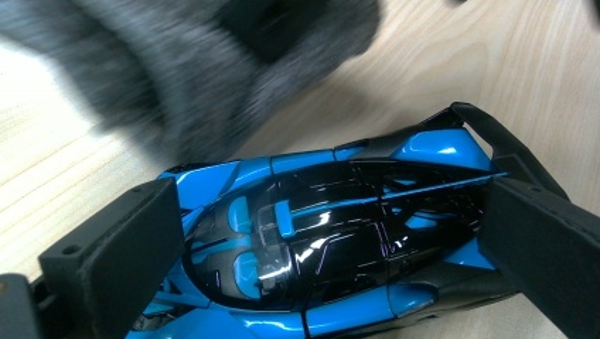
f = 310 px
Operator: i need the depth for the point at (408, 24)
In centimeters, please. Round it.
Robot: Its depth is about 21 cm.
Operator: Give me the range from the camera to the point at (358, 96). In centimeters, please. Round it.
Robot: The depth is 17 cm.
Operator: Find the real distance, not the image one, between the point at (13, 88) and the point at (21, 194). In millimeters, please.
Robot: Around 77 mm.
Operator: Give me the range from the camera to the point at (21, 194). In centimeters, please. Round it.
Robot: It's about 13 cm away.
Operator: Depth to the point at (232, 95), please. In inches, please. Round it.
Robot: 5 in or so.
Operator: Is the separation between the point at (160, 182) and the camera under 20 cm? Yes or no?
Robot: Yes
